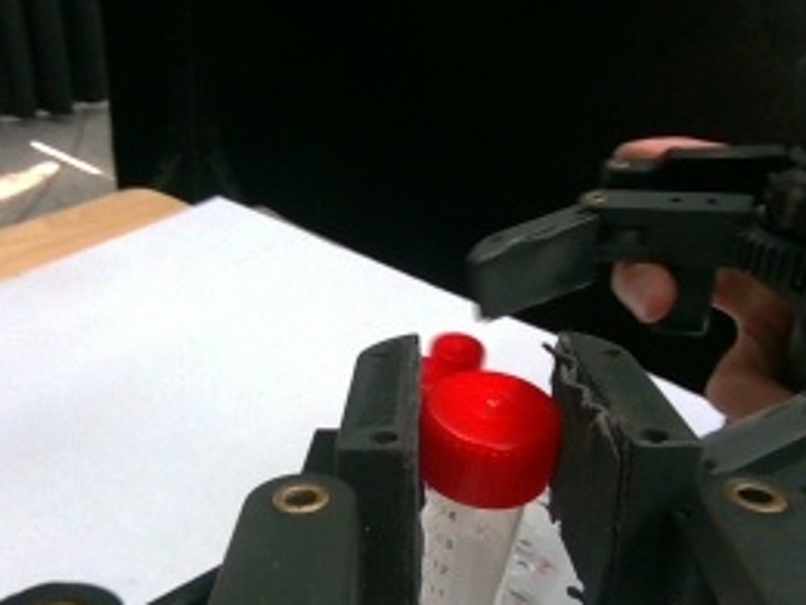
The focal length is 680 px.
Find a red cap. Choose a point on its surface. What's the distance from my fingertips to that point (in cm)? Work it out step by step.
Where the fingertips would meet: pixel (482, 414), depth ≈ 11.4 cm
Red cap: pixel (491, 423), depth ≈ 8.6 cm
Forward = object depth - fingertip depth = 8.6 - 11.4 = -2.8 cm
Right of the fingertips ≈ -0.1 cm
Down from the fingertips ≈ -0.1 cm
Distance = sqrt(forward^2 + right^2 + down^2) = sqrt((-2.8)^2 + (-0.1)^2 + (-0.1)^2) = 2.8 cm
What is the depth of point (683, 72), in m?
0.85
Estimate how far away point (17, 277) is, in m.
0.45
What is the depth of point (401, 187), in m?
1.20
